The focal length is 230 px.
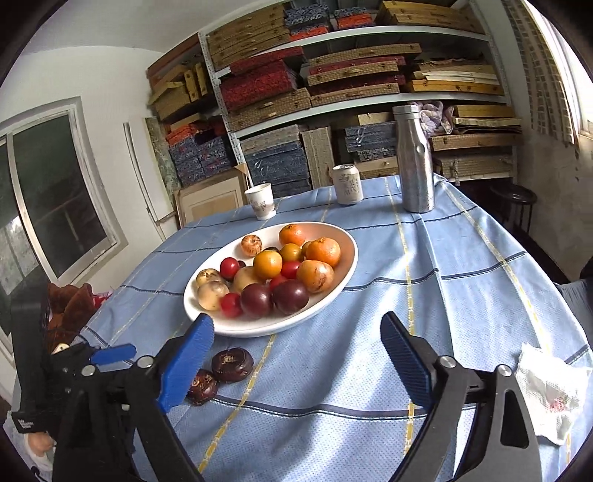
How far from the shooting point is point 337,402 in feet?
0.489

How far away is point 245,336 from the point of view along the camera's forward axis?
221 mm

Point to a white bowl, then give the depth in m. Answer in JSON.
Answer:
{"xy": [315, 311], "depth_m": 0.217}

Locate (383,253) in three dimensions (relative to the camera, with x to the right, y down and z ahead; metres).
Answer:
(0.125, 0.001, 0.320)

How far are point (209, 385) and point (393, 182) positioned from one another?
23.45 inches

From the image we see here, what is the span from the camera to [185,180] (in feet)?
5.306

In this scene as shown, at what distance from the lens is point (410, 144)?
34.9 cm

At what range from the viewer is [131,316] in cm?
35.2

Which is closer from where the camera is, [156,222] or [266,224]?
[266,224]

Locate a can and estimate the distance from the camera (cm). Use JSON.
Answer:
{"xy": [347, 184], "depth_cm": 49.4}

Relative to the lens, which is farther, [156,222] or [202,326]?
[156,222]

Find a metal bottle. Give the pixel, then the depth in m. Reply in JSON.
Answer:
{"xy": [415, 159], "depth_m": 0.357}

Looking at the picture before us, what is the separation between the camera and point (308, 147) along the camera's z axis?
131.0 centimetres

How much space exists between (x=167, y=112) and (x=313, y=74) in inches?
44.49

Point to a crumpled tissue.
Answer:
(549, 393)

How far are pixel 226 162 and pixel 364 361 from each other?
5.248ft

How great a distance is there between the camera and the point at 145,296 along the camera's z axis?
0.406m

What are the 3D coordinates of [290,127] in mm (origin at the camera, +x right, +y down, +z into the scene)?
(-50, -772, 1263)

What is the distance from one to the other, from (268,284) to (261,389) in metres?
0.143

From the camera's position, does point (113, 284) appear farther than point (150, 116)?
No

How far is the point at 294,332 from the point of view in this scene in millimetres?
242

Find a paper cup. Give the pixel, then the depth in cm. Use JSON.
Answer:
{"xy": [261, 202], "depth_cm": 57.0}
